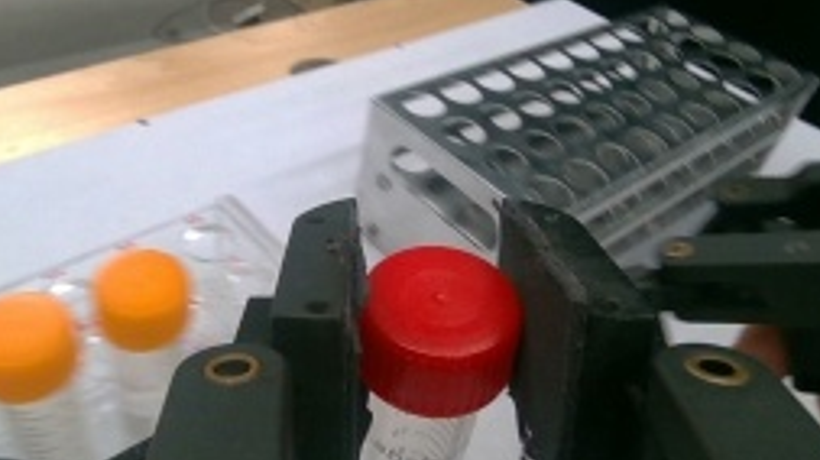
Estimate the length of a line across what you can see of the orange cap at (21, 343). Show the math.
Real size ≈ 2.2 cm
Edge pixels: (21, 293), (21, 403)
Size in the image = 403 − 293 = 110 px
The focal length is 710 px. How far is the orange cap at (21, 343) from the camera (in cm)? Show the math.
Depth = focal length × real size ÷ size in the image = 710 × 2.2 ÷ 110 = 14.2 cm
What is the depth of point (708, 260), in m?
0.156
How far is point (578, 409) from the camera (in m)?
0.082
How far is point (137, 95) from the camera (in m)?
0.455
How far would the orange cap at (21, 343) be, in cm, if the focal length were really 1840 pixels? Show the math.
Depth = focal length × real size ÷ size in the image = 1840 × 2.2 ÷ 110 = 36.8 cm
